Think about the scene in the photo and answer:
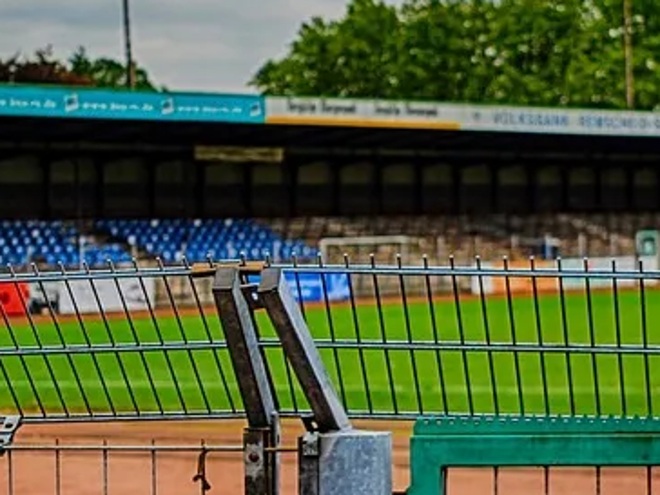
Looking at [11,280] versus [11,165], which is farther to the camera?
[11,165]

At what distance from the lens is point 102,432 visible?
17.8m

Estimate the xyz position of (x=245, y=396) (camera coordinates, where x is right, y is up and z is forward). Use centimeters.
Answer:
(-20, -35, 433)

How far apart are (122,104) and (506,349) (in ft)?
117

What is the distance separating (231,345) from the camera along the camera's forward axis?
4.30 metres

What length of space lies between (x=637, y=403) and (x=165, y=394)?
5009mm

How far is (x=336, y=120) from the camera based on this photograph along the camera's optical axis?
4240 cm

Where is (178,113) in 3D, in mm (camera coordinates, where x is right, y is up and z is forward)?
(-3244, 2878, 40179)

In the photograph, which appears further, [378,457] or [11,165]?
[11,165]

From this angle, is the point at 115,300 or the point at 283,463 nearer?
the point at 283,463

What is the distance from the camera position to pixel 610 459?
13.4 feet

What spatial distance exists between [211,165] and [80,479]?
108 ft

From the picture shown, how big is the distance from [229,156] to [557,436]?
4302cm

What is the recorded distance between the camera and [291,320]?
422 centimetres

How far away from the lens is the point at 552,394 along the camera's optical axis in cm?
1958

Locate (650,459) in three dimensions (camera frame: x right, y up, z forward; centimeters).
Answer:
(71, -47, 407)

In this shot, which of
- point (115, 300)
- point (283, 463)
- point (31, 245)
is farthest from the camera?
point (31, 245)

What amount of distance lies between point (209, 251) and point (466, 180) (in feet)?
36.5

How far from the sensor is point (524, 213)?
53.8 meters

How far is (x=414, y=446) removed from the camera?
4.23 meters

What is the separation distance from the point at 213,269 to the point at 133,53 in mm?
71545

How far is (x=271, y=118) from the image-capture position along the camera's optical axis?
1635 inches

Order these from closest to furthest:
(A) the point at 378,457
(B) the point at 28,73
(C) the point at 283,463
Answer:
(A) the point at 378,457, (C) the point at 283,463, (B) the point at 28,73
